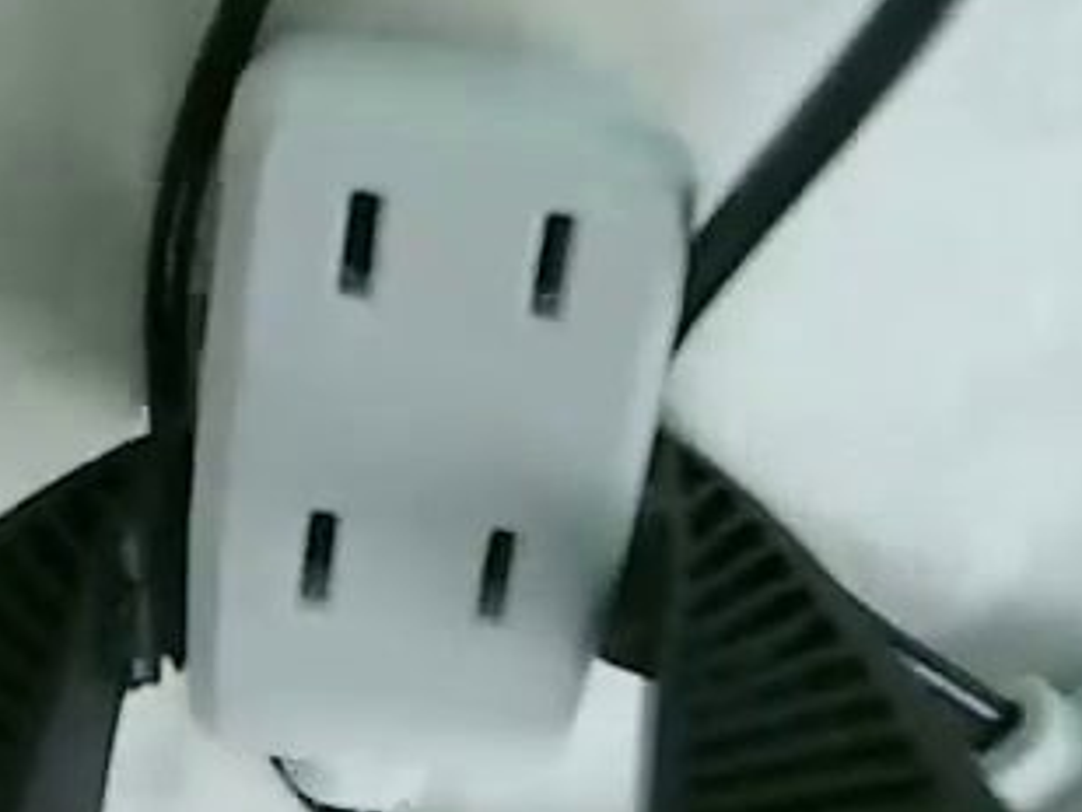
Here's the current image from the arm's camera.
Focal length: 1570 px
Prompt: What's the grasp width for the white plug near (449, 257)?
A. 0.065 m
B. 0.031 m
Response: B

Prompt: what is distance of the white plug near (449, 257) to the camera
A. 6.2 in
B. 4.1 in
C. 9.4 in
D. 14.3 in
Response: B

